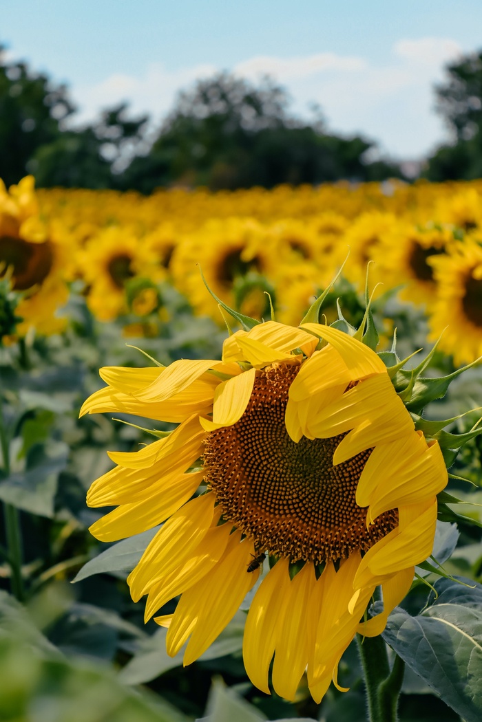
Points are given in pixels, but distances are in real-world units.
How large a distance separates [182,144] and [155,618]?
87.1 ft

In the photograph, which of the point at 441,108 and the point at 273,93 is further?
the point at 441,108

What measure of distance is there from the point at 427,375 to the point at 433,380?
2.06 m

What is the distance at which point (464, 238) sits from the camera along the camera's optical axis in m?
2.91

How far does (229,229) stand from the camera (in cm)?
419

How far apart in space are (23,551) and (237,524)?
1838 millimetres

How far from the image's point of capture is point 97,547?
7.06 ft

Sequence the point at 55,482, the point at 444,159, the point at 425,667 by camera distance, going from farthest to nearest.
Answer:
the point at 444,159 → the point at 55,482 → the point at 425,667

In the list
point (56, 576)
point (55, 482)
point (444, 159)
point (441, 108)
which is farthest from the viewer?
point (441, 108)

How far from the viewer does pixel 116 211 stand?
866 centimetres

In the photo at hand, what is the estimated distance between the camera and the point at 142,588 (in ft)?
3.52

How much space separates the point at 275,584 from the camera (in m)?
1.08

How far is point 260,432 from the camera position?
3.61ft

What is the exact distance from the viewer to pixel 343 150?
87.9ft

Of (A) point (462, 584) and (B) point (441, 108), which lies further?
(B) point (441, 108)

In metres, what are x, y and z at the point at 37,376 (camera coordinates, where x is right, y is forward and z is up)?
(-0.80, 2.86, -0.06)

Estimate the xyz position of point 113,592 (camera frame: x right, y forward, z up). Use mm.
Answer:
(-413, 2363, -749)

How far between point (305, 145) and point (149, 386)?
908 inches

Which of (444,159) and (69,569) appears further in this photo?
(444,159)

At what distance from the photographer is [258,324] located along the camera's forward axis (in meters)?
1.08

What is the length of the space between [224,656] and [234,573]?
912 mm

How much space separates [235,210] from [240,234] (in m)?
4.90

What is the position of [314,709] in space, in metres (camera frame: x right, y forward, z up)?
(0.21, 2.11, -1.01)
